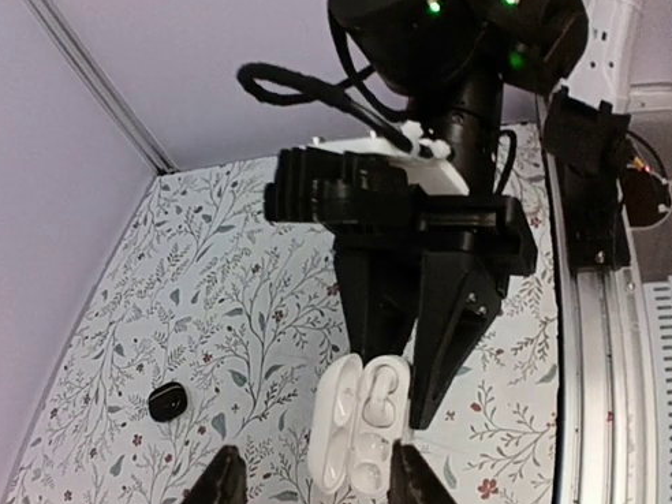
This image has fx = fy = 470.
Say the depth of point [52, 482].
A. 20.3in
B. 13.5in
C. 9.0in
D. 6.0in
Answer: A
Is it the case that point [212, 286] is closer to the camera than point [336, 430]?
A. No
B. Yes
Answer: A
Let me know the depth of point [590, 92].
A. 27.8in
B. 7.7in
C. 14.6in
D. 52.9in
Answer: C
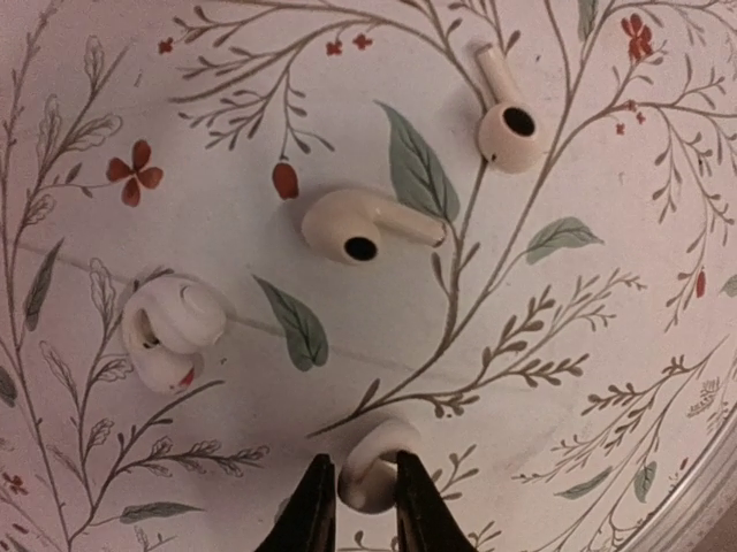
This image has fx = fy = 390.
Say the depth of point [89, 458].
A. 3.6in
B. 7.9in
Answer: A
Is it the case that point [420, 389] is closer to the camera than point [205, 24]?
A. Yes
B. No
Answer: B
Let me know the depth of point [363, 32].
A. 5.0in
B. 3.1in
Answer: B
